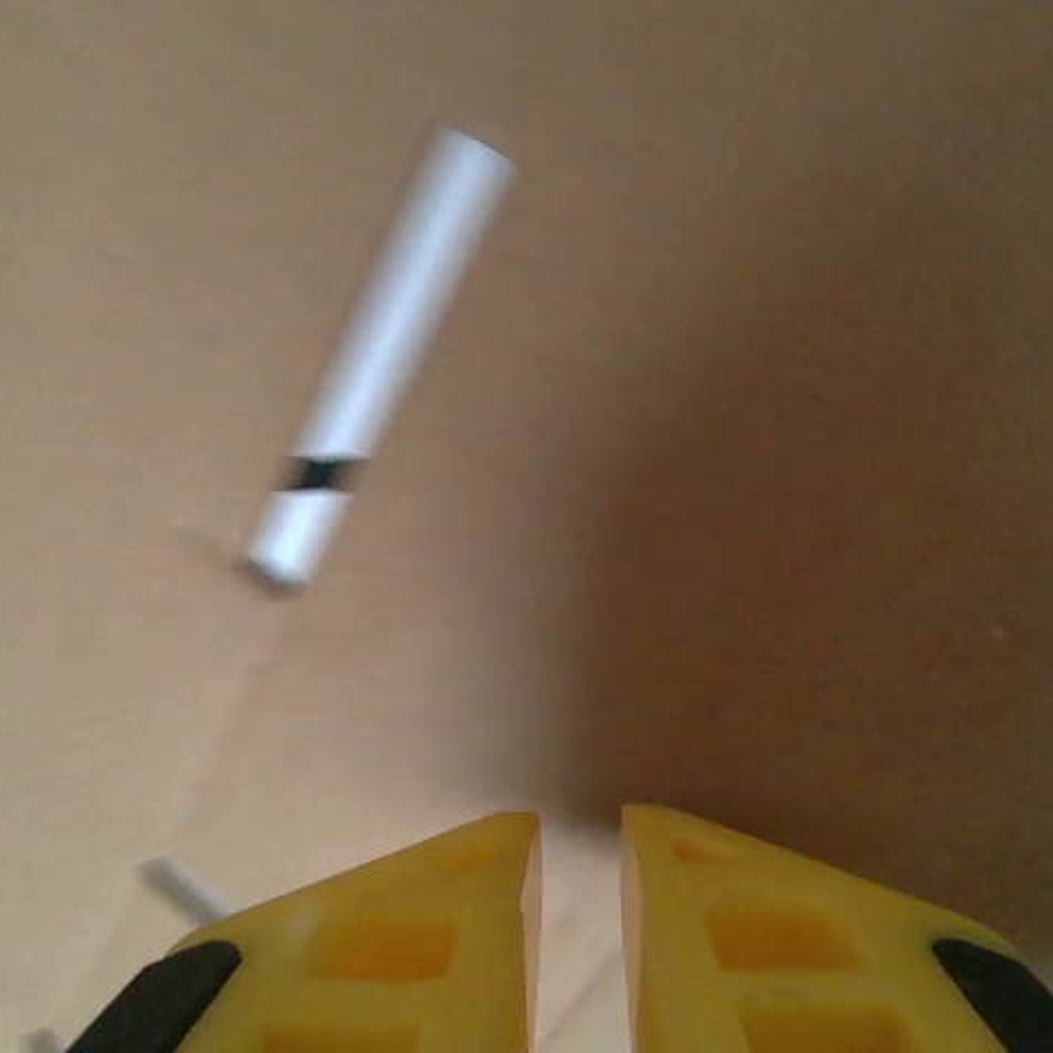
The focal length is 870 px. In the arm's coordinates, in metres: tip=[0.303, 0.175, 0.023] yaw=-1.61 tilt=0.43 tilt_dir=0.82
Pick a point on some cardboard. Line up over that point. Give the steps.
Cardboard: at (806, 330)
Spot straight below the gripper: (605, 817)
Offset right in the image ~ 0.021 m
Offset up in the image ~ 0.055 m
Image right, in the arm's axes = (cos(yaw), sin(yaw)) = (cos(-1.61), sin(-1.61)) = (-0.039, -0.999)
Image up, in the arm's axes = (-sin(yaw), cos(yaw)) = (0.999, -0.039)
Move = offset right * image right + offset up * image up = 0.021 * (-0.039, -0.999) + 0.055 * (0.999, -0.039) = (0.054, -0.023) m
Goal = tip + move = (0.303, 0.175) + (0.054, -0.023) = (0.357, 0.152) m
Distance to move = sqrt(0.054**2 + (-0.023)**2) = 0.059 m
Lined up before moving (within 0.02 m)? 0.059 >= 0.02, so no
